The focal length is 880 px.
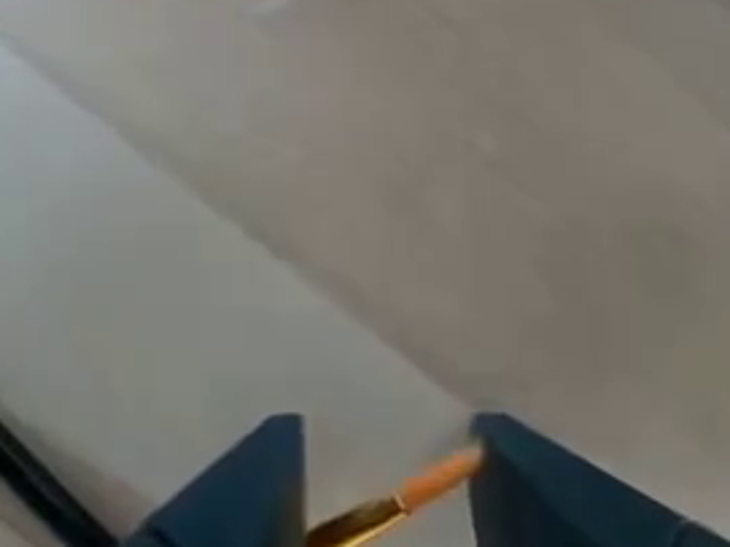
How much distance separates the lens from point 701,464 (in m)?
0.11

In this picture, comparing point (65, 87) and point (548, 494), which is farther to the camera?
point (65, 87)

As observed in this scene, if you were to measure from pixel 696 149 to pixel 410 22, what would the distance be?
0.03m

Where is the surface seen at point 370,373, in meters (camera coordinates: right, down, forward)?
(0.001, 0.012, 0.108)

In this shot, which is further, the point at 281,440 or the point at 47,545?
the point at 47,545

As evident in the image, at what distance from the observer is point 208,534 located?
71 millimetres

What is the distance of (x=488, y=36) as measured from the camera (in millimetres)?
98

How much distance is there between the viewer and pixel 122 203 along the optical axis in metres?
0.10

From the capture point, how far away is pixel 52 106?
0.339 ft

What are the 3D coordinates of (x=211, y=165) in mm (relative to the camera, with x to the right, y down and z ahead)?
(-18, -13, 104)

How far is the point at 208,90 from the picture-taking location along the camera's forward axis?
0.10m

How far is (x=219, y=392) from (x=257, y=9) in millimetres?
46

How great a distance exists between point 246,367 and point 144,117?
3.3 centimetres

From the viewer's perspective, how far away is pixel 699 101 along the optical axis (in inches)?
3.85

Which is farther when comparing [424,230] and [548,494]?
[424,230]

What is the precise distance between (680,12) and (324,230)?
0.149 ft

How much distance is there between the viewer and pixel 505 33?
0.321ft

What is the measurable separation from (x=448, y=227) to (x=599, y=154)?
0.061 feet

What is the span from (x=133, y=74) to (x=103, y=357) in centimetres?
3.5

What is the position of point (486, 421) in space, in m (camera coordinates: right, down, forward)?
(0.014, 0.018, 0.104)

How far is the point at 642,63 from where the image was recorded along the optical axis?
3.83 inches
